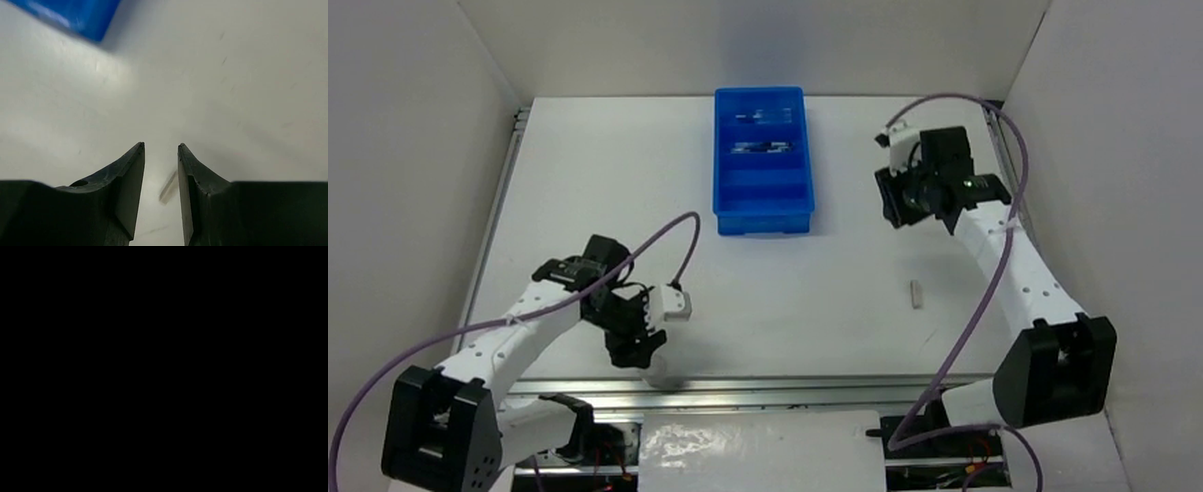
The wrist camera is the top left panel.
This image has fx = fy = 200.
1. distance left right from fingers to the blue tray at pixel 77,17?
left: 0.102m
2. how much further does the gripper need to advance to be level with the blue tray at pixel 77,17
around 0.161m
